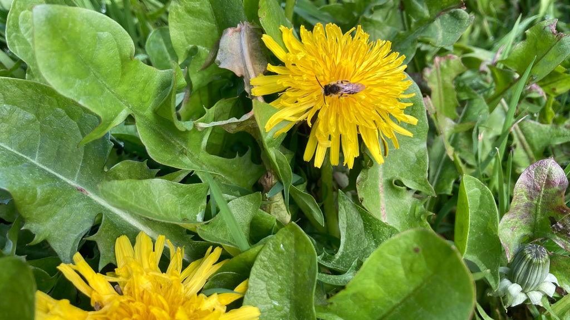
Find the distance between the flower stem @ (329,198) and the camera. Give it in centimetres. Roughly is fine. 15
How much length does the bee @ (340,88) have in centimetres? Roughly is fine. 1
Straight-line distance, the closed flower bud @ (530,267) to the bee @ (340,88) in centimetres? Roughly is fine. 6
what depth is the closed flower bud at
Give it in centimetres. Roughly is fine. 13
